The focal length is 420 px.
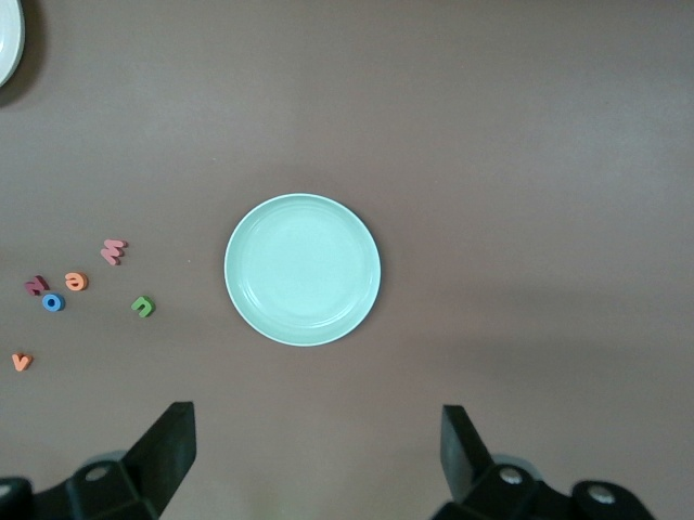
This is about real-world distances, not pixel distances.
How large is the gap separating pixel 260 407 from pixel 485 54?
21.63 inches

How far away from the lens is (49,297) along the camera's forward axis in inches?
22.60

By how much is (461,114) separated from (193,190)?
0.35 m

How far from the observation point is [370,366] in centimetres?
57.8

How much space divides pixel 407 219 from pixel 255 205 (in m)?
0.20

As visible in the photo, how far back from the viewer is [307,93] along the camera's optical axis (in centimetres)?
51.3

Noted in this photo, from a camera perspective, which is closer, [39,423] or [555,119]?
[555,119]

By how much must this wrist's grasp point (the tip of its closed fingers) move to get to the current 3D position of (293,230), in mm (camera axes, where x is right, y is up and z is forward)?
(-62, 100, 375)

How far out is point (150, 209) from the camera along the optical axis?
551 mm

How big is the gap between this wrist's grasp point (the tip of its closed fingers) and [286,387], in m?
0.45

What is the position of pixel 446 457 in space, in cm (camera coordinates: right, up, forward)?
(3.2, -6.6, 14.0)

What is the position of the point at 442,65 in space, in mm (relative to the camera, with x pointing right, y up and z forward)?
(112, 236, 500)

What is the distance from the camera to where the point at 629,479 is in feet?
1.94

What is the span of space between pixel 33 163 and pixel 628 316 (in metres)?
0.81

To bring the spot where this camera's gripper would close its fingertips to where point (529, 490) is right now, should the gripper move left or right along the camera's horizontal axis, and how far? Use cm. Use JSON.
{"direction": "right", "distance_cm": 5.4}

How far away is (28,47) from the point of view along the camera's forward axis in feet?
1.70

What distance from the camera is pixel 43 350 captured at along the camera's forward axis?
59.7 centimetres

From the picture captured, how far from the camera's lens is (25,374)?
1.989ft

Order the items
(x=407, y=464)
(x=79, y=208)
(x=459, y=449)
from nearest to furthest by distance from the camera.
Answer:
(x=459, y=449) → (x=79, y=208) → (x=407, y=464)

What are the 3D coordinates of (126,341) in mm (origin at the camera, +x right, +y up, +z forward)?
(-316, -113, 589)

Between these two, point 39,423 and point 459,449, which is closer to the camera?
point 459,449

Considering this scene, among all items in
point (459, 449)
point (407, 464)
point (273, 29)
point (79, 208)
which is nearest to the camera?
point (459, 449)

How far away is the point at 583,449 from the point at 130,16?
82.5cm

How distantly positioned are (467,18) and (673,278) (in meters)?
0.42

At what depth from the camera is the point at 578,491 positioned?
9.8 centimetres

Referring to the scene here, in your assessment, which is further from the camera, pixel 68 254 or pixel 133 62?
pixel 68 254

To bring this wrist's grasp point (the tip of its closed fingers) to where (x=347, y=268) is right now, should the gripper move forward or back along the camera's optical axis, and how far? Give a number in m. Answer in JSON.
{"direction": "forward", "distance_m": 0.381}
